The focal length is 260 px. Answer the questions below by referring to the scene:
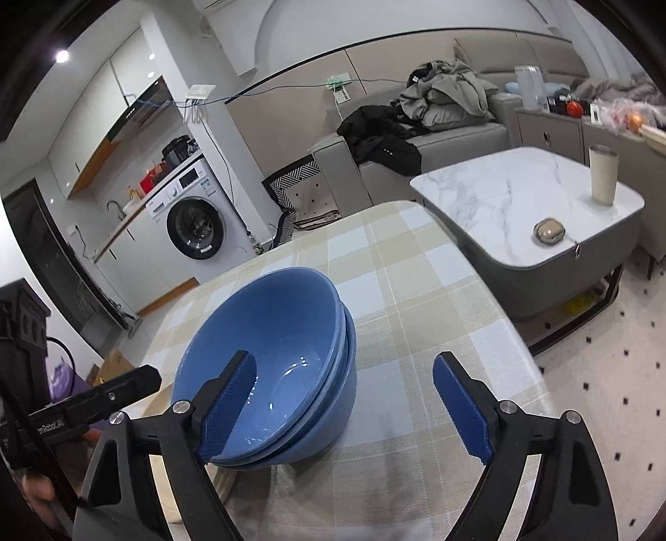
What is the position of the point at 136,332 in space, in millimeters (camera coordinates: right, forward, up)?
(-2473, 2224, -540)

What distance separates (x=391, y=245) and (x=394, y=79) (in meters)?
2.137

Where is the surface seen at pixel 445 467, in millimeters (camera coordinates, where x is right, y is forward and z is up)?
(86, 166, -156)

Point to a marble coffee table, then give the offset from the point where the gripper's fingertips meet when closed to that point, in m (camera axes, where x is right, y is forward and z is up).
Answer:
(520, 200), offset (0.474, 0.411, 0.270)

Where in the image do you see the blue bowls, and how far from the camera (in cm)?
(275, 354), 26.8 cm

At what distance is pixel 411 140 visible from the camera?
145.4 cm

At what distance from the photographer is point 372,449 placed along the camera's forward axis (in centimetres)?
20.4

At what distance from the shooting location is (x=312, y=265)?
492 millimetres

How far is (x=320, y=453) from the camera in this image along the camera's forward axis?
21.7 centimetres

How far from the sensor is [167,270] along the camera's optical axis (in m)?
2.072

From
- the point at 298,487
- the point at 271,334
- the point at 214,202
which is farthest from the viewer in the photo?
the point at 214,202

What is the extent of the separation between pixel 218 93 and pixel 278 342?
2.328m

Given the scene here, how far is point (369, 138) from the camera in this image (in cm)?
137.5

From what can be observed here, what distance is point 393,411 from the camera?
0.728ft

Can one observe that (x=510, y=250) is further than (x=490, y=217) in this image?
No

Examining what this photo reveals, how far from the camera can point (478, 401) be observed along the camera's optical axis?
7.3 cm

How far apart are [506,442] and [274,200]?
2459 mm

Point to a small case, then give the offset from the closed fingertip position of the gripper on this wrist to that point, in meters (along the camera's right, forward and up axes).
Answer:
[550, 231], offset (0.420, 0.260, 0.150)

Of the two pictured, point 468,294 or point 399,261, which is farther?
point 399,261

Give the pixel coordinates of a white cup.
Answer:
[602,175]

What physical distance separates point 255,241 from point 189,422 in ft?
6.668
